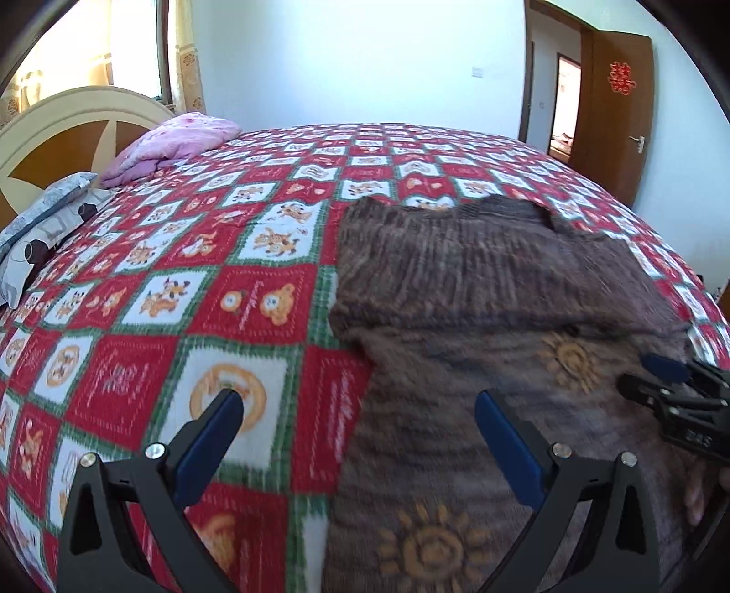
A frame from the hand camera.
Q: How much distance separates the camera from the spot at column 315, row 466?
A: The distance from the camera to the spot at column 315, row 466 comes out to 124 mm.
Q: How far does the camera sit from the pink pillow? Don't guess: give "skip" if it isn't shown.
A: Relative to the camera, the pink pillow sits at a depth of 723 mm.
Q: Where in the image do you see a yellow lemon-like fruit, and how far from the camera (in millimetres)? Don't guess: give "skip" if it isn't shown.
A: skip
Q: Check if the spot at column 421, row 472 is closer to camera than the spot at column 284, row 360. Write 1 for yes and 0 for no.
A: 1
